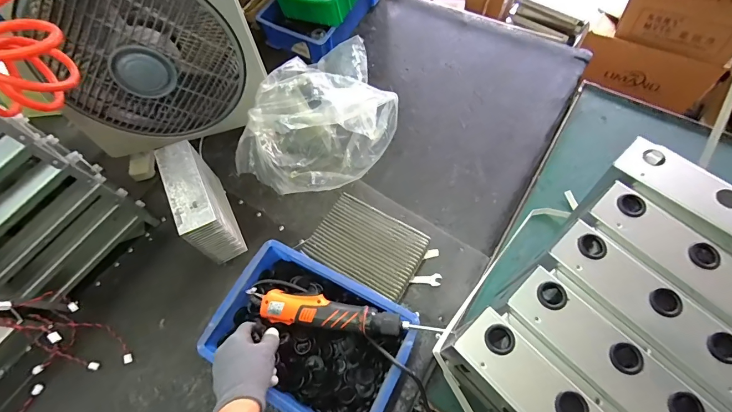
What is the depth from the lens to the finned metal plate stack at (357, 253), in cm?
65.5
